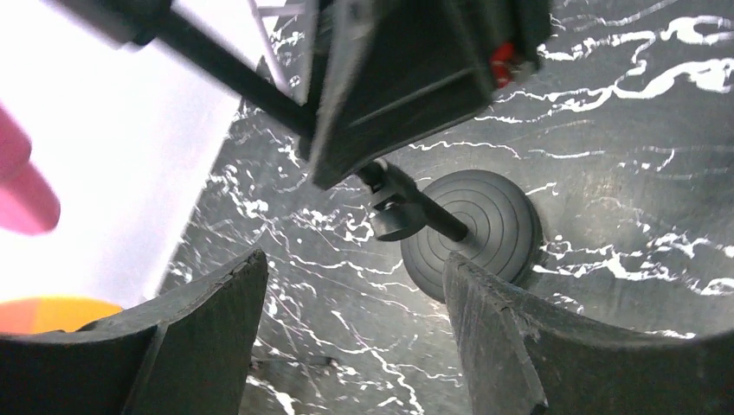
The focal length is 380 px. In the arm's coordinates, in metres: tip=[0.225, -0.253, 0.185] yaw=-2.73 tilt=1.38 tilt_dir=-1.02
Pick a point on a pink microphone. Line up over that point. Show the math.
Pink microphone: at (28, 201)
Going straight down, the gripper lands at: (496, 319)
Offset right in the picture: about -0.072 m
Offset up in the picture: about 0.010 m
Picture right, in the arm's axes = (cos(yaw), sin(yaw)) = (cos(-2.73), sin(-2.73)) = (-0.916, -0.400)
Picture up, in the arm's axes = (-sin(yaw), cos(yaw)) = (0.400, -0.916)
Move = offset right * picture right + offset up * picture up = -0.072 * (-0.916, -0.400) + 0.010 * (0.400, -0.916) = (0.070, 0.020) m
New position = tip + move = (0.225, -0.253) + (0.070, 0.020) = (0.295, -0.233) m
Distance to move = sqrt(0.070^2 + 0.020^2) = 0.073 m
Lined up to begin with (within 0.02 m)? 0.073 >= 0.02, so no
